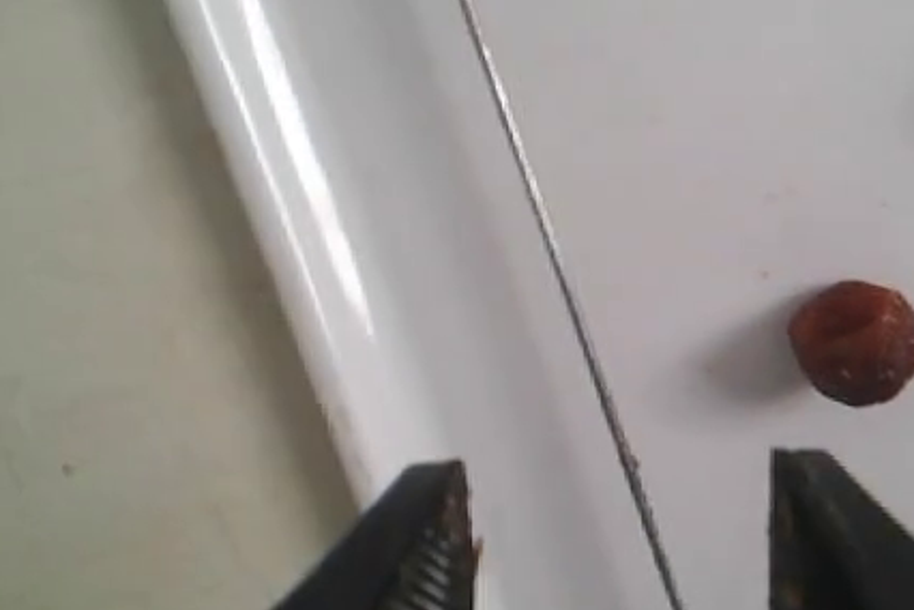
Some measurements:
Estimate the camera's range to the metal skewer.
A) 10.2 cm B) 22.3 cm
B

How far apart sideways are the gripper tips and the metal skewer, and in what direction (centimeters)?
Right 0.4 cm.

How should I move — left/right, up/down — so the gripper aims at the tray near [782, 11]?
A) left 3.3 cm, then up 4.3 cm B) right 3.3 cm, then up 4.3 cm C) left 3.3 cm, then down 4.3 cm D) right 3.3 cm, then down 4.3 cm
B

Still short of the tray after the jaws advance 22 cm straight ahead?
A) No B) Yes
A

